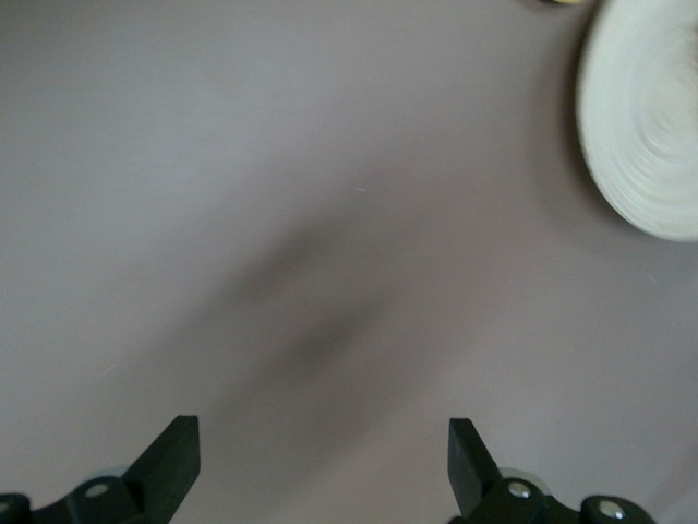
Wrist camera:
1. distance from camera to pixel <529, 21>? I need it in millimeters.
Roughly 400mm from the viewpoint.
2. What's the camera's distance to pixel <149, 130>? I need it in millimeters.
Close to 344mm.
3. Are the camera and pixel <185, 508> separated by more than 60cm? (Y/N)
N
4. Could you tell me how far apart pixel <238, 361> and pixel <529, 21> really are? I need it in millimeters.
427mm
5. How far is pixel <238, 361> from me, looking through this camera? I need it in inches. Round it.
Estimated at 16in.
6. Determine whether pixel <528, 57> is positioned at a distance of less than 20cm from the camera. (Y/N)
N
